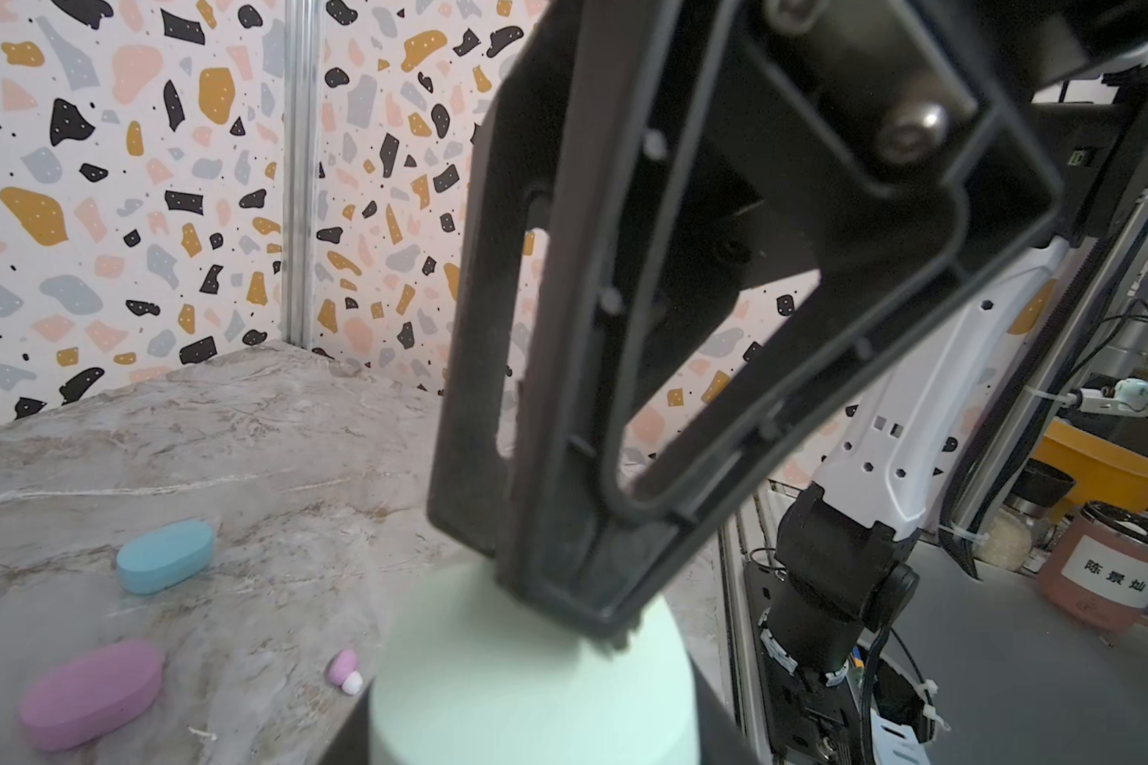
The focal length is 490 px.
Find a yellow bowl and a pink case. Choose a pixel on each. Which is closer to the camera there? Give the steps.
Yellow bowl: at (1074, 449), depth ≈ 65.4 cm
Pink case: at (99, 688), depth ≈ 27.2 cm
Compare the depths: 27.2 < 65.4
Closer: pink case
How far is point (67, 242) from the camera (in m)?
0.52
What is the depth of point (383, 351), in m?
0.85
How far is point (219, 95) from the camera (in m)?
0.63
